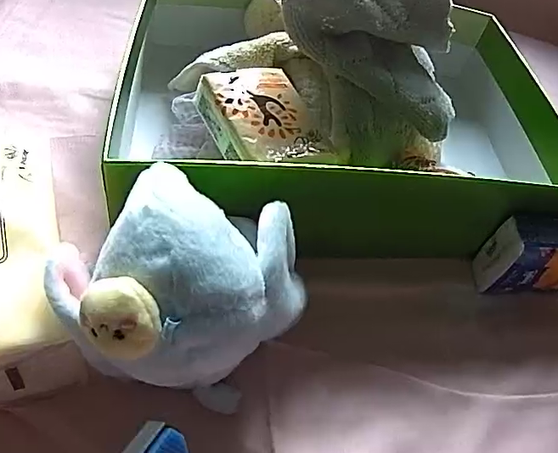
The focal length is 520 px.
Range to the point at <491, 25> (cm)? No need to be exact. I'd say 37 centimetres.
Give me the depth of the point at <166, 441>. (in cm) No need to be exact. Approximately 11 centimetres.
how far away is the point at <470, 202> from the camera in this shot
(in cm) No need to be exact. Its depth is about 26 centimetres.
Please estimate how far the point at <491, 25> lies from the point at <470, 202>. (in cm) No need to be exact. Estimated: 20 centimetres.
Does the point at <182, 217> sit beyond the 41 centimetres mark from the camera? No.
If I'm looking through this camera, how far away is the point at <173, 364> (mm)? About 163 millimetres from the camera.
